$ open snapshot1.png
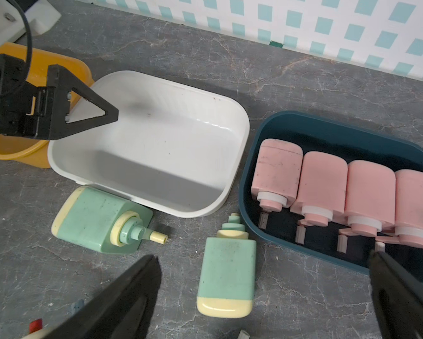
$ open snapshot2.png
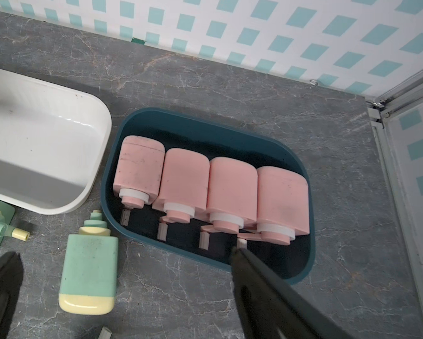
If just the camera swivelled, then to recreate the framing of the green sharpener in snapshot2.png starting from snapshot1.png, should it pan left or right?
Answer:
right
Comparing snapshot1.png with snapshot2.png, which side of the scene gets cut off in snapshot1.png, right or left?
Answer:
right
